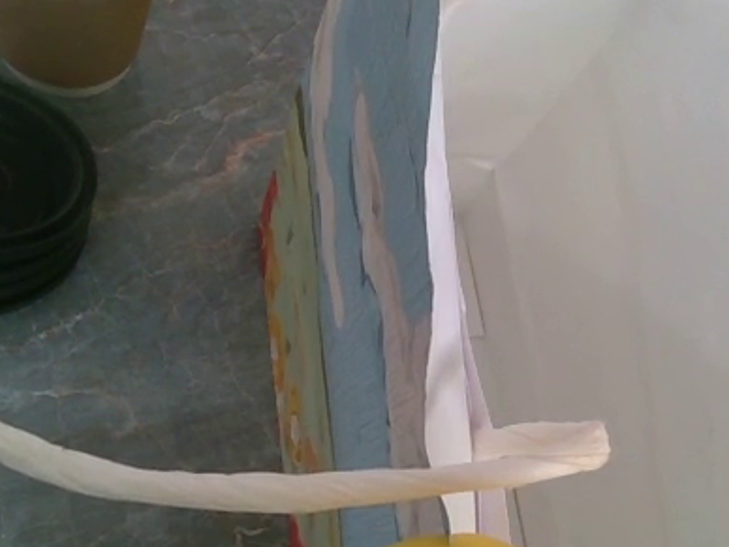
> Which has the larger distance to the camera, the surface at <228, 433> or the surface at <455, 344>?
the surface at <228, 433>
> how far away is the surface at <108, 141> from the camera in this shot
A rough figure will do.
around 37 centimetres
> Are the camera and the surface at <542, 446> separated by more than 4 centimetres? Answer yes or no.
yes
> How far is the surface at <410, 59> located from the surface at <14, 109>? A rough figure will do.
around 26 centimetres
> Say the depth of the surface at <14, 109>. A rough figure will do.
around 31 centimetres
